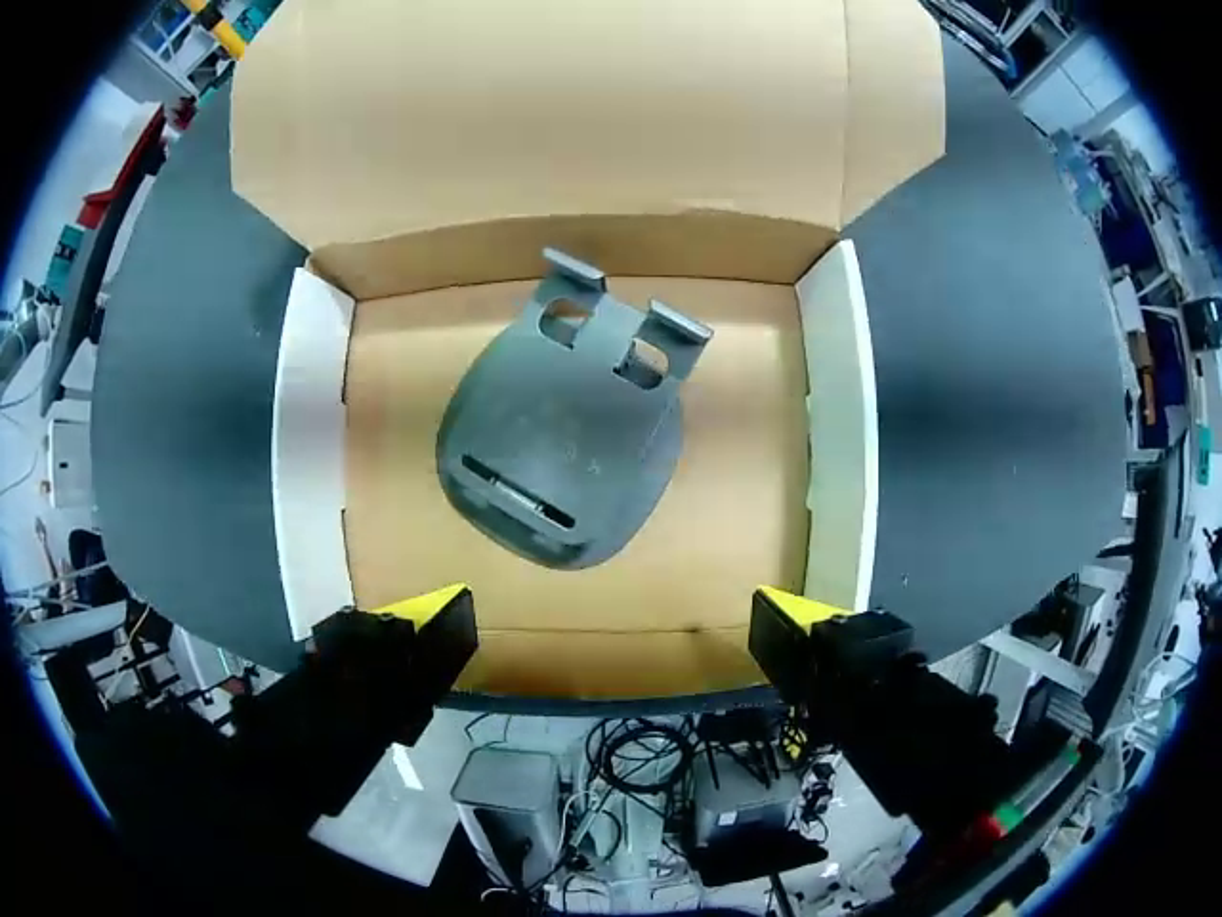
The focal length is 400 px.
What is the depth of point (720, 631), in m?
0.136
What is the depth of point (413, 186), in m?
0.094
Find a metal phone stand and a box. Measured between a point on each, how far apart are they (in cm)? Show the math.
Metal phone stand: at (560, 449), depth: about 12.3 cm
Box: at (312, 449), depth: about 12.6 cm
Offset in the image plane: about 10.2 cm
Depth offset = 12.6 - 12.3 = 0.3 cm
Distance = sqrt(offset in the image plane^2 + depth offset^2) = sqrt(10.2^2 + 0.3^2) = 10.2 cm
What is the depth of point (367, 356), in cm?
13.9
